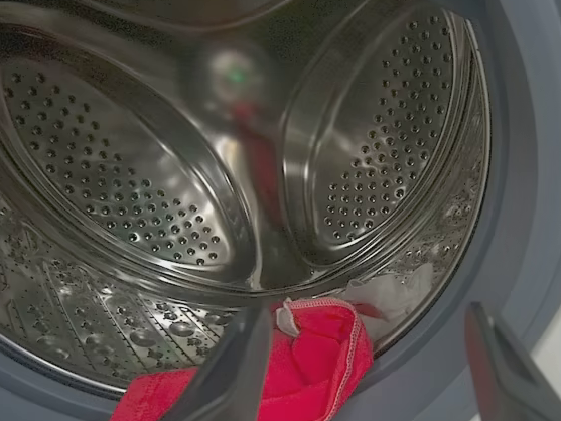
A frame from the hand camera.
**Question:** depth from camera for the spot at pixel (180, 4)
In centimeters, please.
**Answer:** 50.0 centimeters

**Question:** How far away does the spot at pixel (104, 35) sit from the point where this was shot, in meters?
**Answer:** 0.513 meters

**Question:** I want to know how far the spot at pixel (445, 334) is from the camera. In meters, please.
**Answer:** 0.246 meters

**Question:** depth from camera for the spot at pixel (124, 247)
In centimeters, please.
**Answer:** 60.2 centimeters

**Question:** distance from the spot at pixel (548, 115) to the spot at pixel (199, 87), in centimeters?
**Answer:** 40.9 centimeters

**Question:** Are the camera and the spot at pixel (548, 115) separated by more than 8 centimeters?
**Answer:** yes

